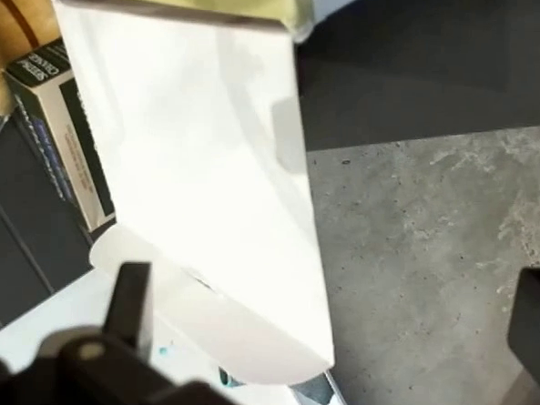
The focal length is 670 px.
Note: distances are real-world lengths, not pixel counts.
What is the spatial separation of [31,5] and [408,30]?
0.23 m

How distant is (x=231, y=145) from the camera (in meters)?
0.22

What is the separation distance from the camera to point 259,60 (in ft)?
0.62

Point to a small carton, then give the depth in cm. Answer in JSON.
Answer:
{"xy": [65, 138], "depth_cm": 33.8}

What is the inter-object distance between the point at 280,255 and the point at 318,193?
0.64 meters

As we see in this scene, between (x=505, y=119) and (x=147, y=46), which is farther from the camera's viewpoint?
(x=505, y=119)

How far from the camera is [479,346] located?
101.4 cm

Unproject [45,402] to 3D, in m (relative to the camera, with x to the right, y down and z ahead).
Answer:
(-0.037, 0.033, 0.107)

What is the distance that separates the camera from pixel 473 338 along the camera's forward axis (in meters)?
1.01

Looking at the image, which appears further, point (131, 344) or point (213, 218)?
point (213, 218)

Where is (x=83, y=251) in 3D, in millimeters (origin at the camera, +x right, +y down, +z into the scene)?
(-155, 41, 544)

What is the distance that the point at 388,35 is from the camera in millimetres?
378

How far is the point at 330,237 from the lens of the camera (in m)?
0.87

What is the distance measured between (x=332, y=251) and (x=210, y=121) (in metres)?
0.66

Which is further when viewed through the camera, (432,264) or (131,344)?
(432,264)

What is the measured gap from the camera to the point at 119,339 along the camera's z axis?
0.12 meters

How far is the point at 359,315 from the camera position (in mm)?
894

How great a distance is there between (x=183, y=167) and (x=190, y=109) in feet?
0.10
